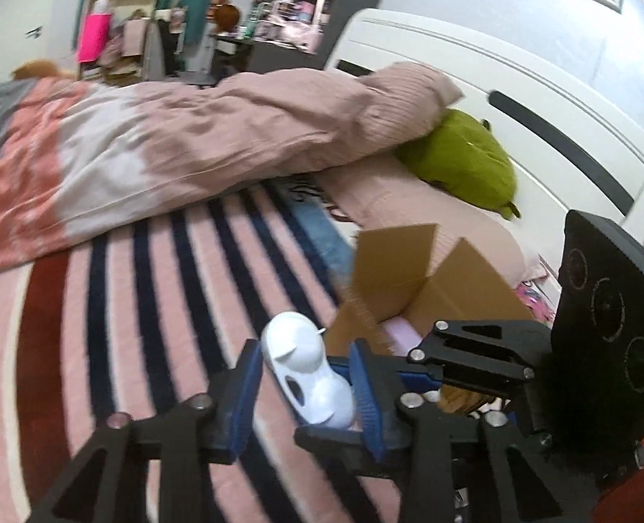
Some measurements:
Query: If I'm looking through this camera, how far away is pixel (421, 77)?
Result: From where the picture was taken, pixel (421, 77) is about 519 mm away.
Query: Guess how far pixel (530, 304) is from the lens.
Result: The estimated depth of pixel (530, 304) from the camera is 446 mm.
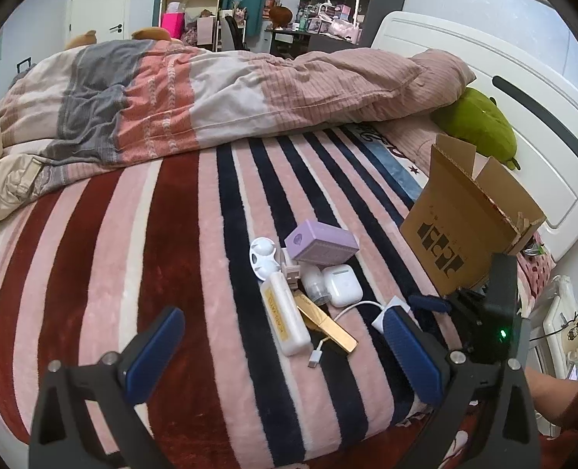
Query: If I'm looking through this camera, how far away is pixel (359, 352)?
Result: From where the picture was taken, pixel (359, 352) is about 222 mm away.
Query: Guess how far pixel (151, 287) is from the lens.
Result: The estimated depth of pixel (151, 287) from the camera is 223 mm.
